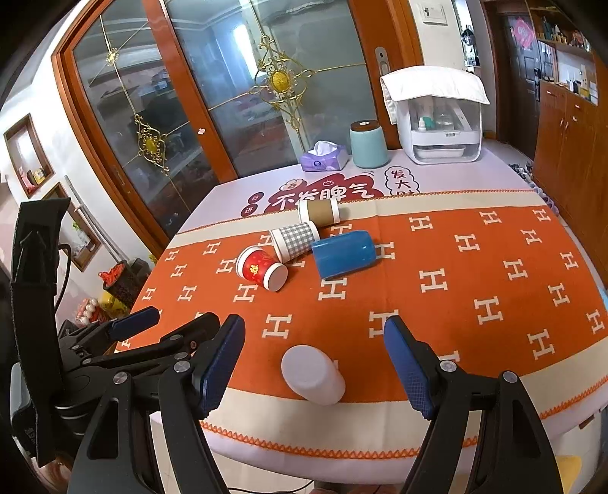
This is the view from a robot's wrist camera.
Find a white plastic cup. Give the pixel, then the depth in m. It may not be in the frame, in which case answer "unknown".
(314,374), 0.223 m
the depth at the spot at pixel (136,325) (m)?
About 0.163 m.
